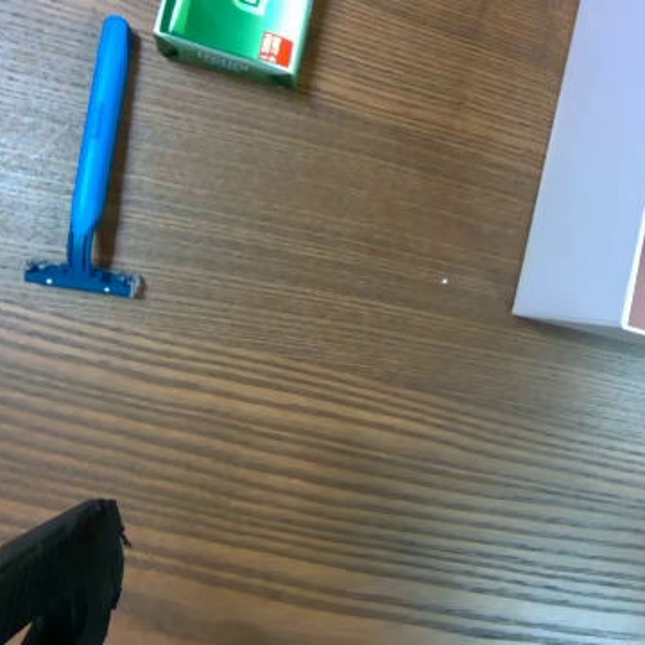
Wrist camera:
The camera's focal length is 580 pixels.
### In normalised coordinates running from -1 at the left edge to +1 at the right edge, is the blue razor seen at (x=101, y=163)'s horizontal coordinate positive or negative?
Negative

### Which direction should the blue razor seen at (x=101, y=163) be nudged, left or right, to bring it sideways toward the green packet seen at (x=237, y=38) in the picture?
Right

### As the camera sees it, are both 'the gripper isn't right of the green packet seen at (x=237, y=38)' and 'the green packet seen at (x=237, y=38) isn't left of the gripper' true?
No

